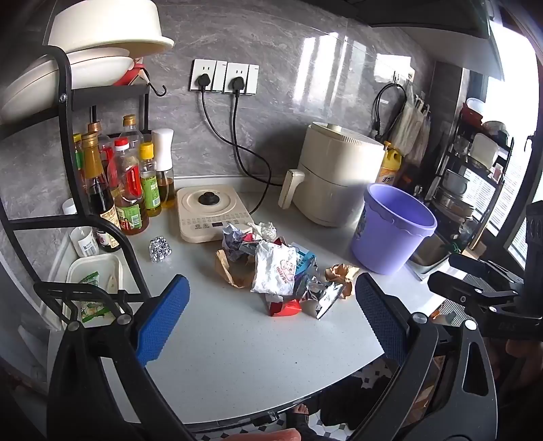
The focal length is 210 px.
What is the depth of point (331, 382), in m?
0.229
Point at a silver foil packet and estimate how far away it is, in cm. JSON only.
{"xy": [322, 295], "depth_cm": 32.5}
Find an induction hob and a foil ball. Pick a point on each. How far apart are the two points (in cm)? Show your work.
Induction hob: at (212, 212), depth ≈ 48.5 cm
Foil ball: at (160, 250), depth ≈ 35.2 cm
Offset in the image plane ≈ 10.2 cm
Depth offset = 48.5 − 35.2 = 13.3 cm
Total distance = √(offset in the image plane² + depth offset²) = √(10.2² + 13.3²) = 16.8 cm
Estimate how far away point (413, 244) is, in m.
0.363
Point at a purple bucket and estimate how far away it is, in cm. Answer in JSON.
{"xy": [394, 227], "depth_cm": 35.3}
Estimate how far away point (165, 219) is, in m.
0.473
